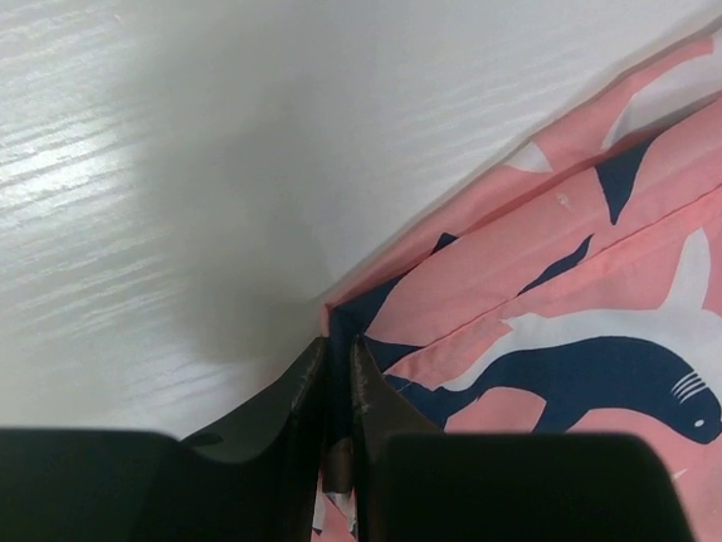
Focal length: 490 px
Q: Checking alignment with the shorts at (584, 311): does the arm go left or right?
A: Right.
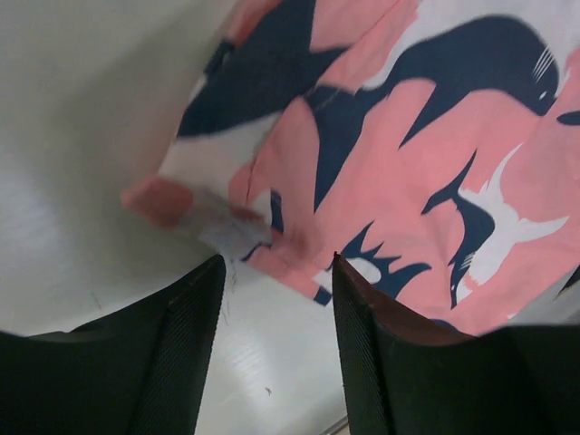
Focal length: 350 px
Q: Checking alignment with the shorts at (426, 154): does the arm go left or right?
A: Right.
